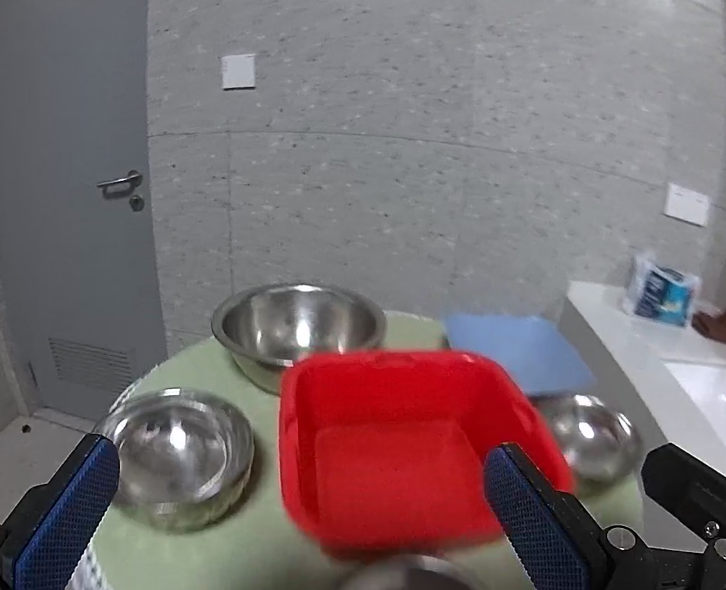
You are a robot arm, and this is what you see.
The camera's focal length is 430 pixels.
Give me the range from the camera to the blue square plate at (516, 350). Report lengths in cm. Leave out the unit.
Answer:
68.1
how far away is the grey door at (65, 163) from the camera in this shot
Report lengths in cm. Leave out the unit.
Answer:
117.3
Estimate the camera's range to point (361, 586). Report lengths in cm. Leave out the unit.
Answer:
31.3
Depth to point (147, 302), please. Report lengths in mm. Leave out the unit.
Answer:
1352
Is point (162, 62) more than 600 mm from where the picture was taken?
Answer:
yes
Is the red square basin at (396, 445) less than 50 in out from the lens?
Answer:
yes
